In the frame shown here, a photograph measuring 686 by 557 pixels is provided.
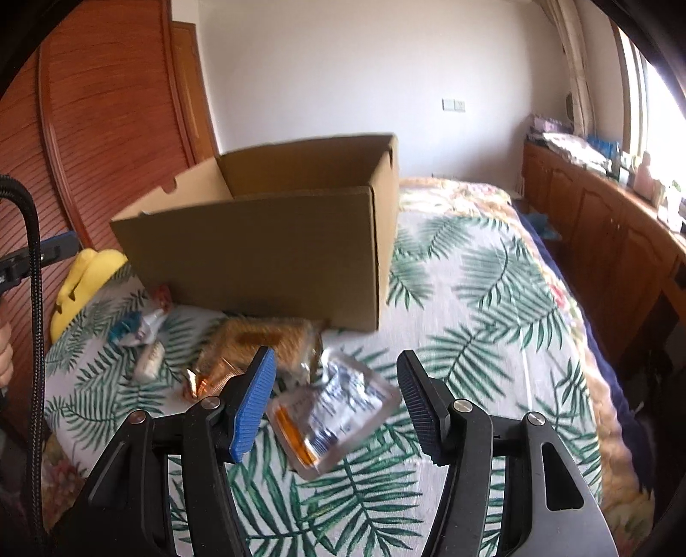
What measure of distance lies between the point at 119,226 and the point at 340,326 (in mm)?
257

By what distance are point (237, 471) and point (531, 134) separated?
86.26 inches

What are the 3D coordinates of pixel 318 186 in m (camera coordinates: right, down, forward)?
(-0.026, -0.144, 0.373)

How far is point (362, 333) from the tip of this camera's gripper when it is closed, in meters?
0.087

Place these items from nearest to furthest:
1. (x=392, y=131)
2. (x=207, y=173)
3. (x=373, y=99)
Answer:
(x=207, y=173)
(x=373, y=99)
(x=392, y=131)

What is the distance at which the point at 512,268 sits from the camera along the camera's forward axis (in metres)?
0.249

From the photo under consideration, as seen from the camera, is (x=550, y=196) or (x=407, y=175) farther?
(x=407, y=175)

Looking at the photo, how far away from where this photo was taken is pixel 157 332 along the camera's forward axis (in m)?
0.239

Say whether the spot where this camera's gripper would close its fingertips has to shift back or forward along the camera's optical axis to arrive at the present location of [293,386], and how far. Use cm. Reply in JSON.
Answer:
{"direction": "forward", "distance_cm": 4.7}

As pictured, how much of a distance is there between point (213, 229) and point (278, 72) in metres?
2.045

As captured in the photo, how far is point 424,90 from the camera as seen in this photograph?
54.84 inches

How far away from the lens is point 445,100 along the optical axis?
140.3 centimetres

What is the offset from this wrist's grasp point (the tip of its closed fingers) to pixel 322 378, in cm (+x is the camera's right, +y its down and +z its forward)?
(-1.0, 2.5, 3.6)

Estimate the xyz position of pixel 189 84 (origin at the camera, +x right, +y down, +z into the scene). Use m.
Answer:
(-1.149, -1.561, 1.379)

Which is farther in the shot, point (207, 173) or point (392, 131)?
point (392, 131)

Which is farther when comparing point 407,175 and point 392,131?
point 407,175

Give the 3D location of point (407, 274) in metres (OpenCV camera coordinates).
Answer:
(0.074, -0.010, 0.265)

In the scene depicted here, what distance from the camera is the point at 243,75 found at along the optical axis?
4.923 ft

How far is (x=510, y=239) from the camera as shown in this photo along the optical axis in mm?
294

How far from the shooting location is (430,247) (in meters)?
0.299

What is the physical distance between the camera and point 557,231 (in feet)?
3.794

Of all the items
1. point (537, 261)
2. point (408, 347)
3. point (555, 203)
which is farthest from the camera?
point (555, 203)

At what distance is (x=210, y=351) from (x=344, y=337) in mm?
109

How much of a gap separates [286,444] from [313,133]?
206.4 centimetres

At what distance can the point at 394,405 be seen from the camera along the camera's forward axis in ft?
0.488

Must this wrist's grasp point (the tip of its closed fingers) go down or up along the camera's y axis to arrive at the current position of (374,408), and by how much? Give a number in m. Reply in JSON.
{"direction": "down", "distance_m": 0.041}

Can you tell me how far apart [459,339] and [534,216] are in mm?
1623
